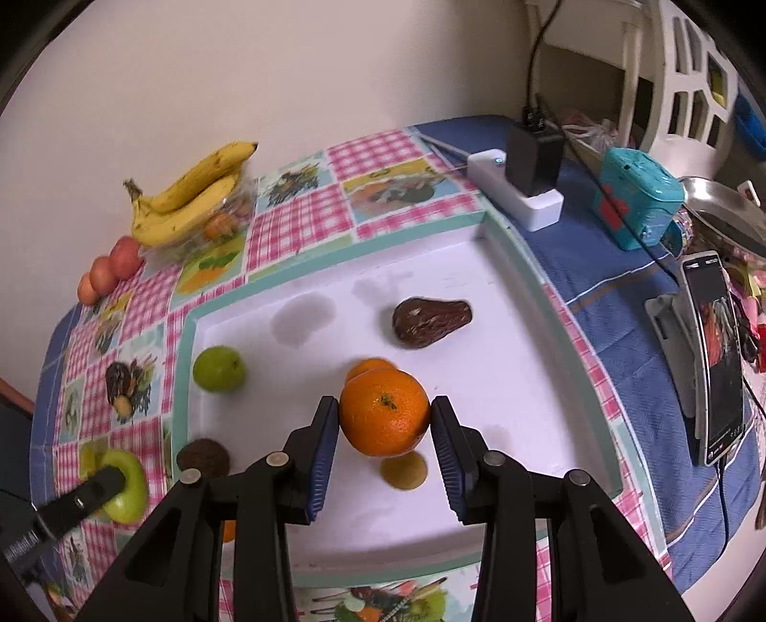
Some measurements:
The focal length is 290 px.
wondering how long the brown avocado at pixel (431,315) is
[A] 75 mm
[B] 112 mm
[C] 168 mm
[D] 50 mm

D

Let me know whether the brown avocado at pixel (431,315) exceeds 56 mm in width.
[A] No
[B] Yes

A

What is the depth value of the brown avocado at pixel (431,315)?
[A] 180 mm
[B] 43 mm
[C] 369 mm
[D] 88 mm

A

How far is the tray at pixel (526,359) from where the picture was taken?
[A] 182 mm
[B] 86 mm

A

